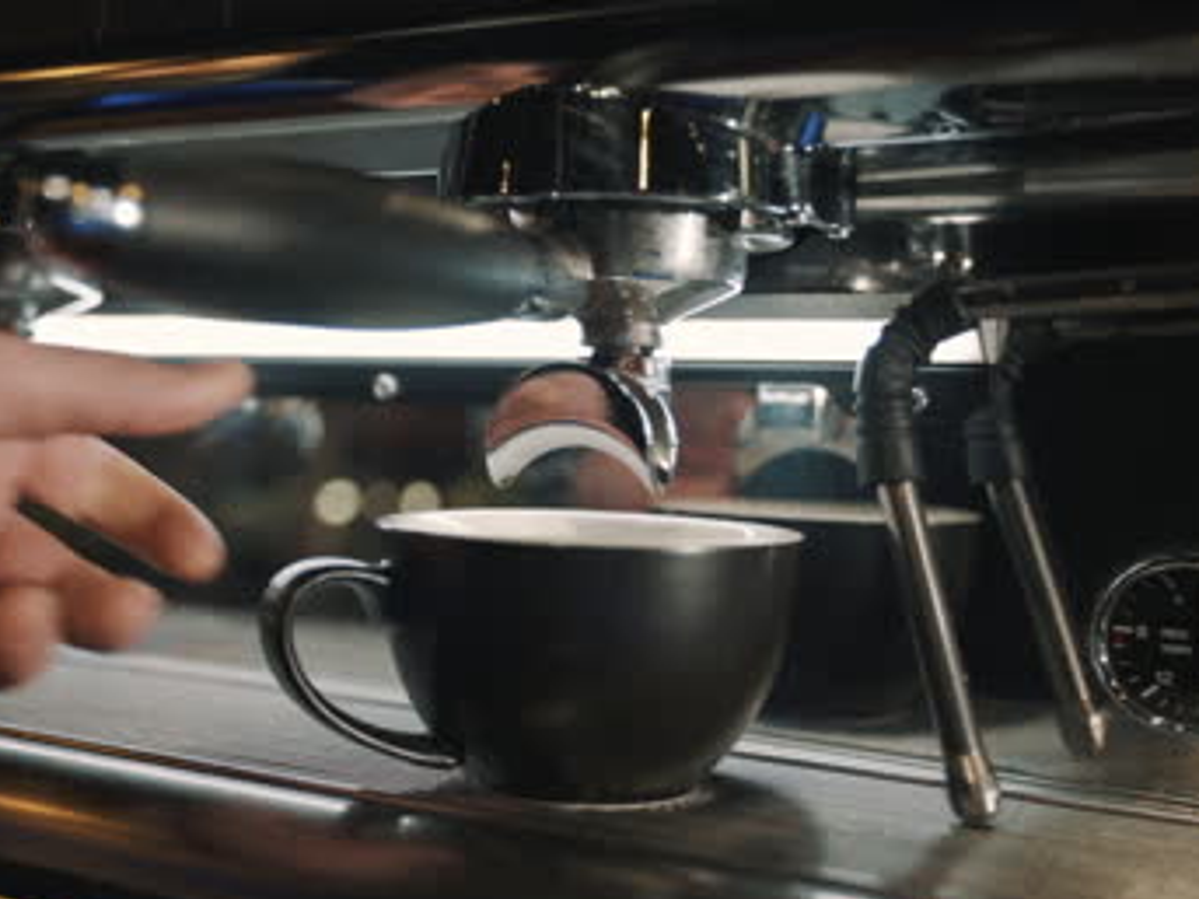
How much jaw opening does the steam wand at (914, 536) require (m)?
0.008 m
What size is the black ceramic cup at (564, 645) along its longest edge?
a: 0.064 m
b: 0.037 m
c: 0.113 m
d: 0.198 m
c: 0.113 m
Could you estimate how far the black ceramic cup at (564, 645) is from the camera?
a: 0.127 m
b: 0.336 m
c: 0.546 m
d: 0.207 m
c: 0.546 m
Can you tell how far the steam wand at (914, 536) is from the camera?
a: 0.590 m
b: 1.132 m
a: 0.590 m
